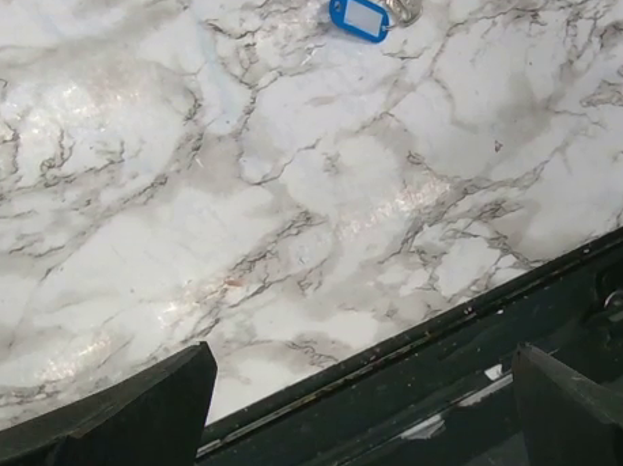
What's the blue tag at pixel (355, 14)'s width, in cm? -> About 2.3 cm
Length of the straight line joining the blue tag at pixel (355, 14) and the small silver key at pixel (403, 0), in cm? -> About 3.9 cm
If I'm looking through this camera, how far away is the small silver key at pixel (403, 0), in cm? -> About 35.5 cm
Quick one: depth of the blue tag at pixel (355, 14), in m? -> About 0.338 m
